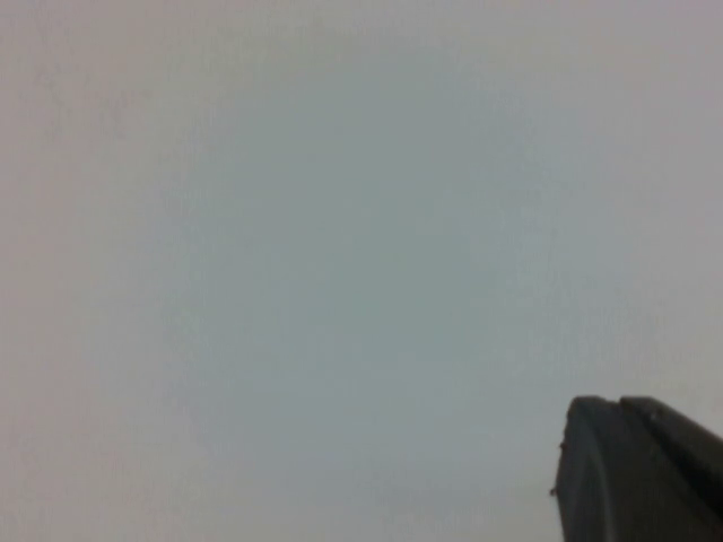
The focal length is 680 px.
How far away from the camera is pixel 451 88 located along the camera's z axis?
31.6 centimetres

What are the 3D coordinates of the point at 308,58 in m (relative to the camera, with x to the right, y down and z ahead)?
(-0.021, -0.103, 0.317)

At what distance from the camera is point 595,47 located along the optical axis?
312 mm

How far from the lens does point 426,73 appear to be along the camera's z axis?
12.42 inches

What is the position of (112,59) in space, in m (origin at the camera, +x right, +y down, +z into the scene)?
(-0.112, -0.103, 0.321)

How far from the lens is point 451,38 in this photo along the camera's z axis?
314mm

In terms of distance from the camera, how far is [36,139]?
12.91 inches

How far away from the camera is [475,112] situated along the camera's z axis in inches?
12.48

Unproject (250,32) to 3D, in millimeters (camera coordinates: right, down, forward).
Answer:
(-48, -114, 317)

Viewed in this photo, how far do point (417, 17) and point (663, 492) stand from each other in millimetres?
273

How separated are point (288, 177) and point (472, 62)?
100 millimetres

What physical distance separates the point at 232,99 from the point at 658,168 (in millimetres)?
199

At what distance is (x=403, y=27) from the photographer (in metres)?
0.314

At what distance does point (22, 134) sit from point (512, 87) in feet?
0.758

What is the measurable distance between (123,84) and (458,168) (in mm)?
161

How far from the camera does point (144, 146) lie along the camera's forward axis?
0.326 m

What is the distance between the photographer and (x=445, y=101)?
31.7 centimetres

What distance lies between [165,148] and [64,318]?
9.9cm
